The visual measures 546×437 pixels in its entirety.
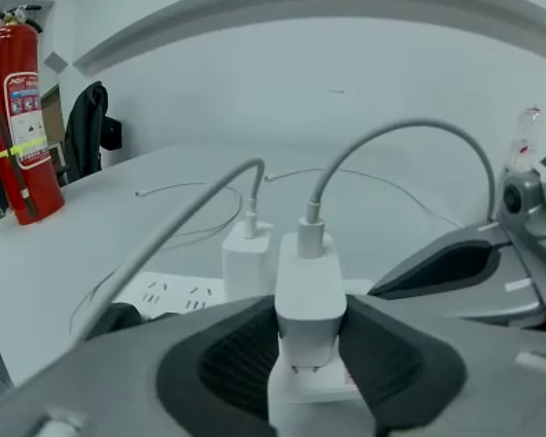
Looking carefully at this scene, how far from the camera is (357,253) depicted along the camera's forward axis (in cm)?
24.6

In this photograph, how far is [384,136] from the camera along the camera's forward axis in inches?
31.18

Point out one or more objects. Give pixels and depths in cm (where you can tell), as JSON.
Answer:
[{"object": "white cable", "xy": [418, 123]}, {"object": "white charger", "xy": [310, 284], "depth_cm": 10.5}]

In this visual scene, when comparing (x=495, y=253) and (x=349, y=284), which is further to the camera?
(x=349, y=284)

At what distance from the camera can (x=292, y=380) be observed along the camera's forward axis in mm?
112

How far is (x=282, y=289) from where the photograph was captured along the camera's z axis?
0.345 ft

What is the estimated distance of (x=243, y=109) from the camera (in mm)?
1027

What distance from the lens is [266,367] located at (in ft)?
0.345

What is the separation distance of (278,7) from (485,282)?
47.17 inches

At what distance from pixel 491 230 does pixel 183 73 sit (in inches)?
59.12

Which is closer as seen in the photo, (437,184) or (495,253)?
(495,253)

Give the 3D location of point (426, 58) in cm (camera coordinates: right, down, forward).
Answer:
(60.4, -65.0, 55.9)

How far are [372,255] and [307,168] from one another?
0.365 metres

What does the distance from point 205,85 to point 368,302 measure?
132.5cm

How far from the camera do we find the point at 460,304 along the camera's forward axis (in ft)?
0.245

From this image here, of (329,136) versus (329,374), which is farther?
(329,136)

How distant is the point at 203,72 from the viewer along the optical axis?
1019mm

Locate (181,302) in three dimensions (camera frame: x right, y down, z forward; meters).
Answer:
(-0.078, 0.071, 0.169)
